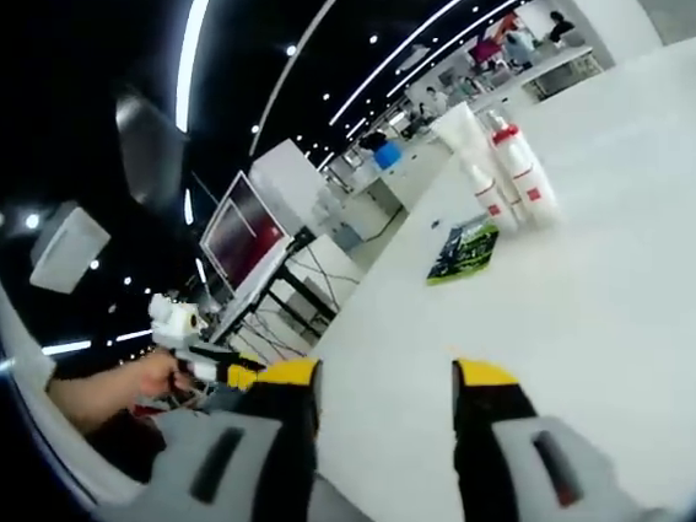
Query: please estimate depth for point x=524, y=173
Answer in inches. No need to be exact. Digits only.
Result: 9
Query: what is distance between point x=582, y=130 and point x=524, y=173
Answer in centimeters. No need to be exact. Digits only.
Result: 31
